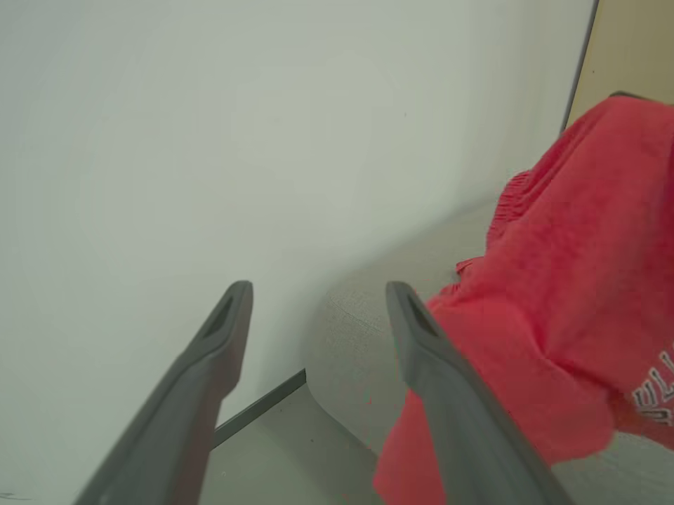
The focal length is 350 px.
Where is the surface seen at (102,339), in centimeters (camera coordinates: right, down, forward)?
(-31.5, 11.8, 44.7)

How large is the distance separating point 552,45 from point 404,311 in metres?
1.460

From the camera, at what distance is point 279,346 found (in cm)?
71.6

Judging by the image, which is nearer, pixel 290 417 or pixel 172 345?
pixel 172 345

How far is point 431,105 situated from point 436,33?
0.478ft

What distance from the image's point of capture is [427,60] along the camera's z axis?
0.699 metres

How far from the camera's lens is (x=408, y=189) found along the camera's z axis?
83.5 centimetres

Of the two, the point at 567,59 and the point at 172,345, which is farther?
the point at 567,59

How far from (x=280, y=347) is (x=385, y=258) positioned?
11.29 inches

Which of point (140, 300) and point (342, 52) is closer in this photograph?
point (140, 300)

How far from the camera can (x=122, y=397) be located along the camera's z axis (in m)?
0.499

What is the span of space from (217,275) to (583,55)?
1.752m

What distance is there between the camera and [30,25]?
281 millimetres

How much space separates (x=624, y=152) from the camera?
0.158 m

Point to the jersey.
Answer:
[599,280]

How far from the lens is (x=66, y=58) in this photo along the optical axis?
1.018 feet

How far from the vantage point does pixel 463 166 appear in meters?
0.984

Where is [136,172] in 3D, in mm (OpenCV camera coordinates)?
(-241, -97, 400)
